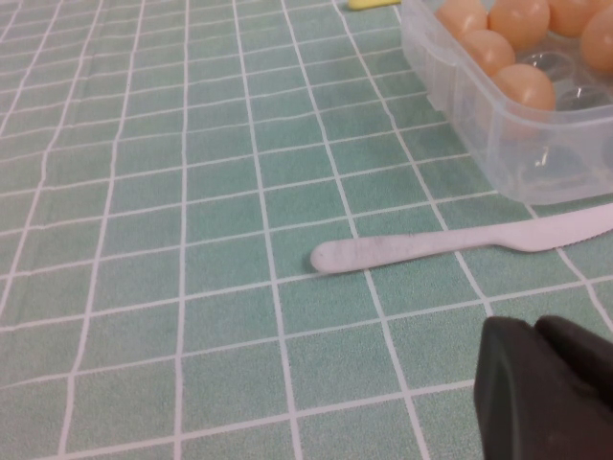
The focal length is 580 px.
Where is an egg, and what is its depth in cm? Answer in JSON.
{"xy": [520, 19], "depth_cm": 39.8}
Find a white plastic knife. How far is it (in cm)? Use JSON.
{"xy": [543, 234], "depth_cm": 30.2}
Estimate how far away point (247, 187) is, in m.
0.371
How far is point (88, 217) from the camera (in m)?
0.369
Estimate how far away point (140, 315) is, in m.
0.298
